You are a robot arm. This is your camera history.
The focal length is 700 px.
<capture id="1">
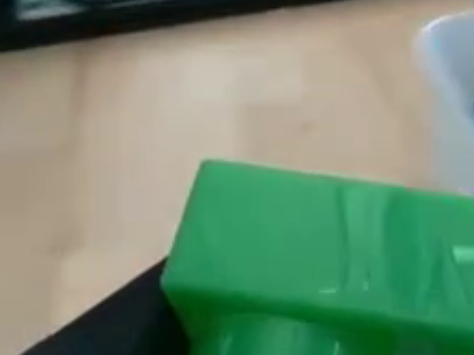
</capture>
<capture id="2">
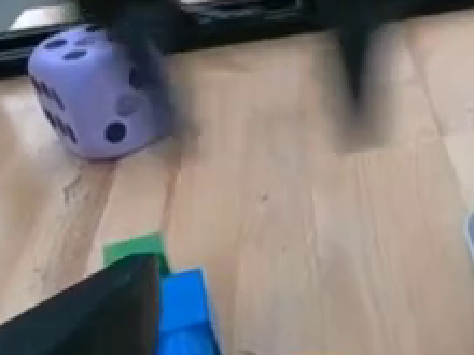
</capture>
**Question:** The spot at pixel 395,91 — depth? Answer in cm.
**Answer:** 53.3 centimeters

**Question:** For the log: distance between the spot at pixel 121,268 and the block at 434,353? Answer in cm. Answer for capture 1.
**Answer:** 24.1 centimeters

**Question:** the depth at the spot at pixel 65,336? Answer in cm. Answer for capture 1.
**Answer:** 8.0 centimeters

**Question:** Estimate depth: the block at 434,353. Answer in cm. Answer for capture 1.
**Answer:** 7.8 centimeters

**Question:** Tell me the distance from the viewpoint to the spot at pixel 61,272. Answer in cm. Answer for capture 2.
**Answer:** 44.0 centimeters

